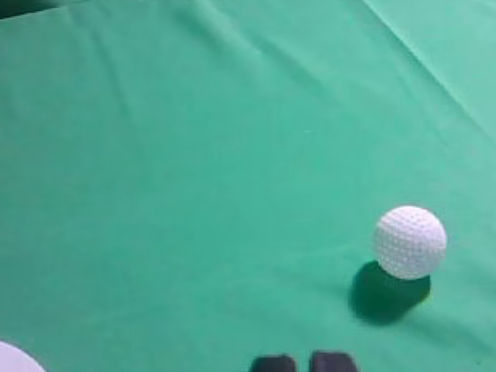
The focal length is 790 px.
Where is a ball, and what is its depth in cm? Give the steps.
Location: (411, 240)
Opposite edges: (410, 206), (410, 279)
Size in pixels = 279 - 206 = 73 px
True size ≈ 3.9 cm
Depth = focal length × true size / size in pixels = 790 × 3.9 / 73 = 42.2 cm
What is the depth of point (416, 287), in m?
0.44
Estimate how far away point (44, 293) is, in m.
0.44
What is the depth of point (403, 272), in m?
0.42
